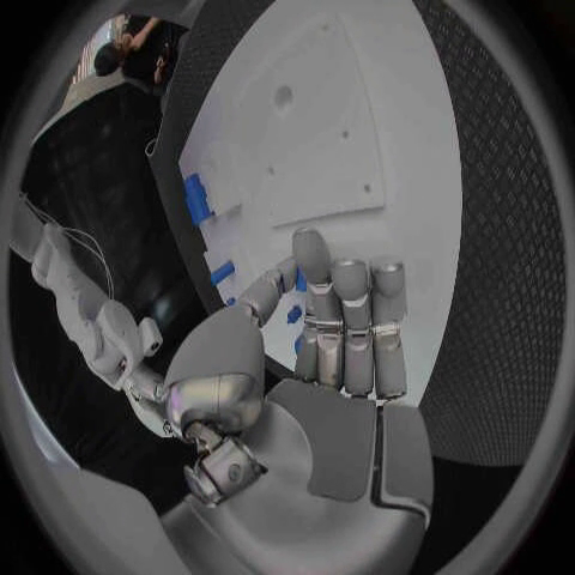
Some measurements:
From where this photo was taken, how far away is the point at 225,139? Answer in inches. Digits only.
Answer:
5.9
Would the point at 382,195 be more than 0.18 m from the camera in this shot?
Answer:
no
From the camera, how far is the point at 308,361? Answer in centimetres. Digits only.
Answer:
10.5
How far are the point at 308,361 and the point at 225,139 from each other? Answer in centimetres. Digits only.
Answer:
20.3
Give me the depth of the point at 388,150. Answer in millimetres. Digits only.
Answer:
76
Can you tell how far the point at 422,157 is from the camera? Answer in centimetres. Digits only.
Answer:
6.5
